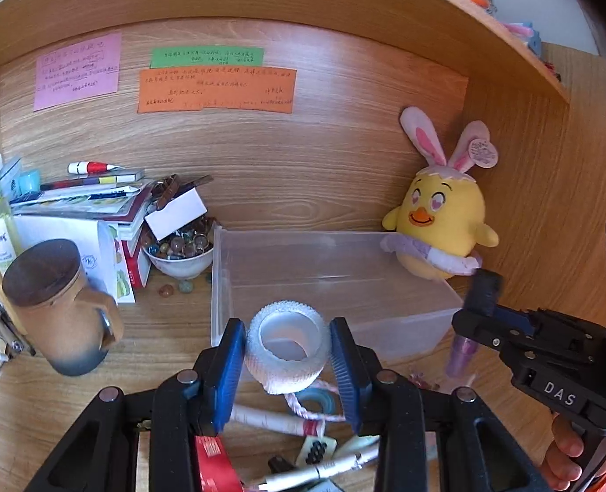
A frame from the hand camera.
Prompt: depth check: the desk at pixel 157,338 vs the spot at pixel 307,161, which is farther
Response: The spot at pixel 307,161

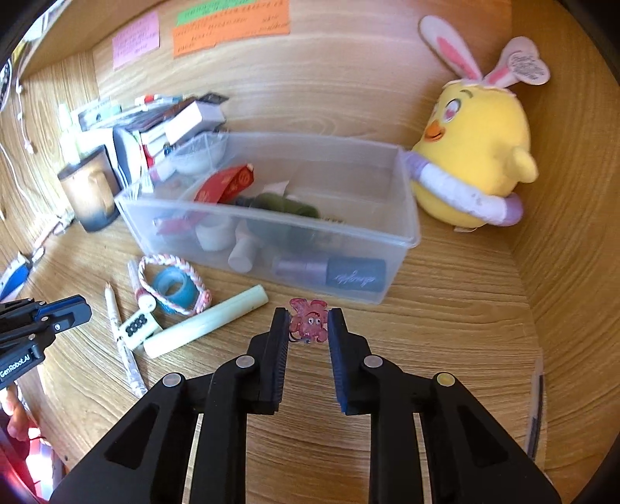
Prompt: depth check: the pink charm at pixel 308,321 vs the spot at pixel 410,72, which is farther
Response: The spot at pixel 410,72

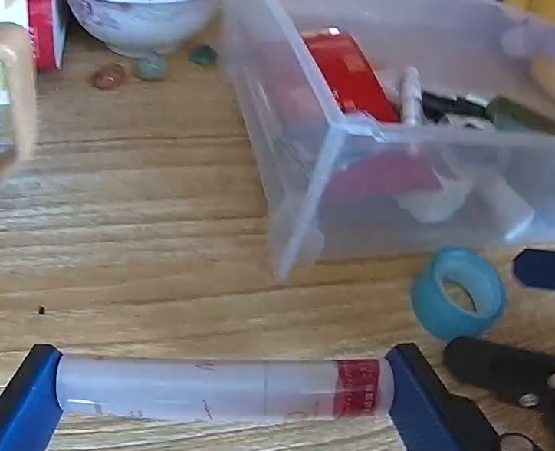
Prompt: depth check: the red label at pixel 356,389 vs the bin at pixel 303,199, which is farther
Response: The bin

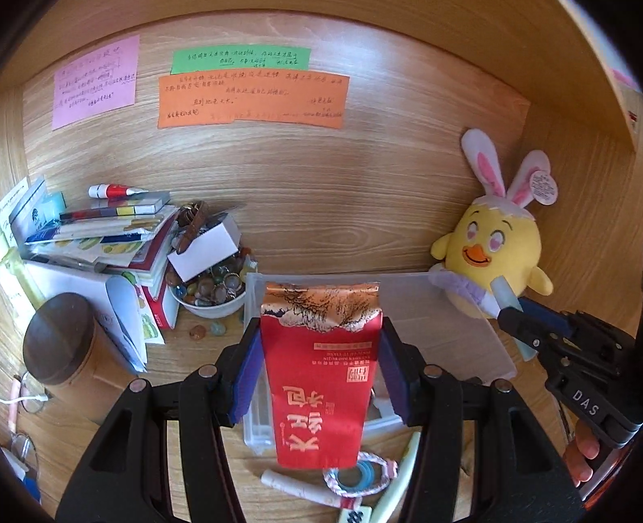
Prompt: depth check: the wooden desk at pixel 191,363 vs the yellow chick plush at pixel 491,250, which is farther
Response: The yellow chick plush

